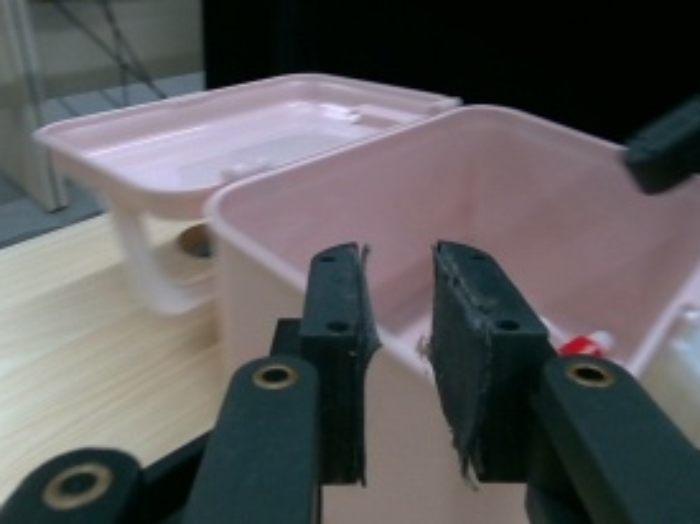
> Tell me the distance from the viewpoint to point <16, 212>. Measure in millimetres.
1517 millimetres
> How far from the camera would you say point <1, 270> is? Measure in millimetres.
362 millimetres
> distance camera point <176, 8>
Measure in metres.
1.506 metres
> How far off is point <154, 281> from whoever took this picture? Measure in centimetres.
29.1 centimetres
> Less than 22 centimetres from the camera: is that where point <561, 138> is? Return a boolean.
false
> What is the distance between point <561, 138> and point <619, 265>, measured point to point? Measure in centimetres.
8.1 centimetres
